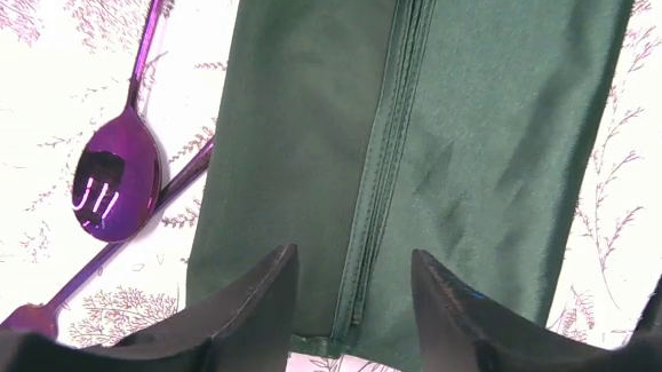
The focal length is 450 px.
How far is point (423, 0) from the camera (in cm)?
19.0
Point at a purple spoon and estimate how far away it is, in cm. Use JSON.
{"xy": [116, 190], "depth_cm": 18.9}
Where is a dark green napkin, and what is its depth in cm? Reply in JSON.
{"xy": [417, 79], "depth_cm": 19.6}
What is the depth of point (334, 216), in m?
0.20
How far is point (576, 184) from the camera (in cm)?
20.1
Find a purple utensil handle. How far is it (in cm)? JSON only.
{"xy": [197, 165], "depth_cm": 20.1}
